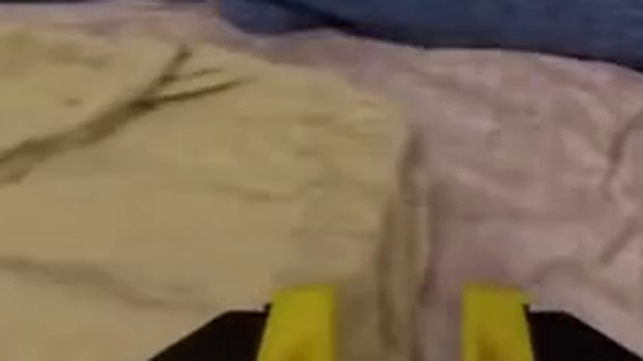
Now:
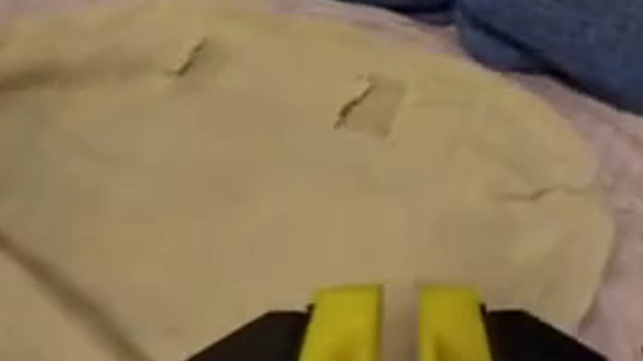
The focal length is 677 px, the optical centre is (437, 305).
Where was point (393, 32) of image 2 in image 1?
[140, 23]
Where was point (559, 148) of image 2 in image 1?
[341, 120]
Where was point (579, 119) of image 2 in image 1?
[370, 72]
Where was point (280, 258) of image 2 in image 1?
out of view
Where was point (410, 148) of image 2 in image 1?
[154, 169]
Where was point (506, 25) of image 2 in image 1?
out of view
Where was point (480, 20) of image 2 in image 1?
out of view
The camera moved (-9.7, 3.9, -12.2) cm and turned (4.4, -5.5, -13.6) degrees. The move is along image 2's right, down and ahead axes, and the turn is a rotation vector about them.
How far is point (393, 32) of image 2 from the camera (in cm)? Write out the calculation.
In image 1: (140, 23)
Lens distortion: too large to triangulate
Depth by eye ≈ 67.2 cm
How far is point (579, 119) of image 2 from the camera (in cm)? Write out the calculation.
In image 1: (370, 72)
Lens distortion: too large to triangulate
Depth by eye ≈ 60.4 cm
